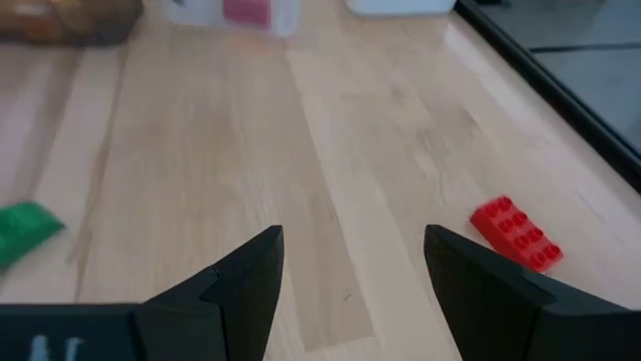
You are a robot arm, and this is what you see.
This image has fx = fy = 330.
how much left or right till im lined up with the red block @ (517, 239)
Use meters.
right by 0.133 m
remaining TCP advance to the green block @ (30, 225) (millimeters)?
93 mm
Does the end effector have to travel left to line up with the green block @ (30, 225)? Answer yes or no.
yes
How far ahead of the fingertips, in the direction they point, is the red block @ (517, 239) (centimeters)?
11.3 cm
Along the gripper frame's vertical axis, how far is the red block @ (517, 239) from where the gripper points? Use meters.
down by 0.067 m
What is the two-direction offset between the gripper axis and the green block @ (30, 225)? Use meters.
left by 0.203 m, then down by 0.045 m
